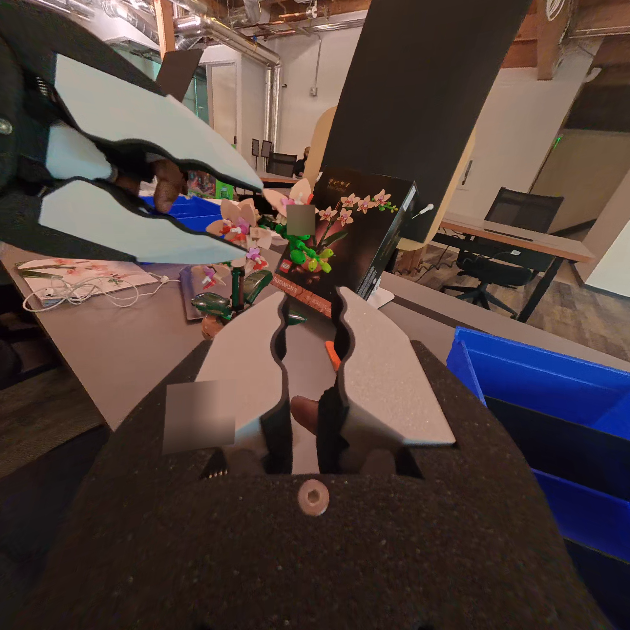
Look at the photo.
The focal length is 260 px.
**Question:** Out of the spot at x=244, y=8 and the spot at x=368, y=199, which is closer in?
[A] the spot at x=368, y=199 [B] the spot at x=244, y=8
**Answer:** A

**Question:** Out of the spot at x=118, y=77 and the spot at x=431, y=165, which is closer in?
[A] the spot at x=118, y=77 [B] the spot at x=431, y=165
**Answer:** A

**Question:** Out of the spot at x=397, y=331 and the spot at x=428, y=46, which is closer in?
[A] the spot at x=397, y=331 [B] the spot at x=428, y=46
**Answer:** A

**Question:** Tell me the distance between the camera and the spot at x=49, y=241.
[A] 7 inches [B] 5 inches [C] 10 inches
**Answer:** B

